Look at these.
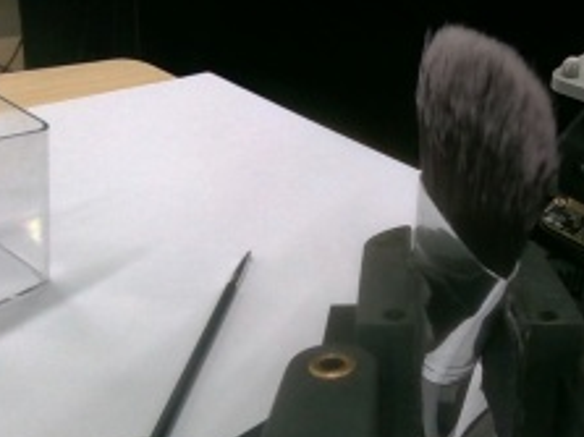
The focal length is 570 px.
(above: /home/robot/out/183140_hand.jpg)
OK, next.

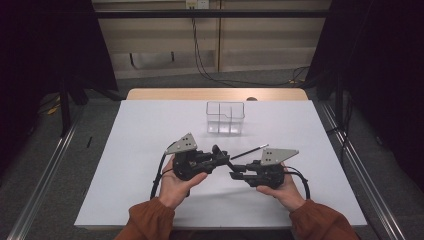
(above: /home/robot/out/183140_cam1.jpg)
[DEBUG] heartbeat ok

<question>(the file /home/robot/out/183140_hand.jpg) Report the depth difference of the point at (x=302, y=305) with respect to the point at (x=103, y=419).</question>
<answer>86 millimeters.</answer>
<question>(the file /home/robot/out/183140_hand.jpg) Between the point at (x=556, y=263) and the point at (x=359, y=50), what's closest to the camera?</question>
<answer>The point at (x=556, y=263).</answer>
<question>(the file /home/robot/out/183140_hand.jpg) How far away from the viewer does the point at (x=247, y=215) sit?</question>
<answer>398 millimeters.</answer>
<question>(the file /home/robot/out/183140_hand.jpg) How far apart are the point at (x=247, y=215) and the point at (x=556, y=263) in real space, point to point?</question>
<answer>241 millimeters.</answer>
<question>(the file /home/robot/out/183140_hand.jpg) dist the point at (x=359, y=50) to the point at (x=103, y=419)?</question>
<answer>876 millimeters.</answer>
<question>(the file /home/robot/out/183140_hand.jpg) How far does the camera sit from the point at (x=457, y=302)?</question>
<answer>81 millimeters.</answer>
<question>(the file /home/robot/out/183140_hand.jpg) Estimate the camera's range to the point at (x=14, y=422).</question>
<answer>239 millimeters.</answer>
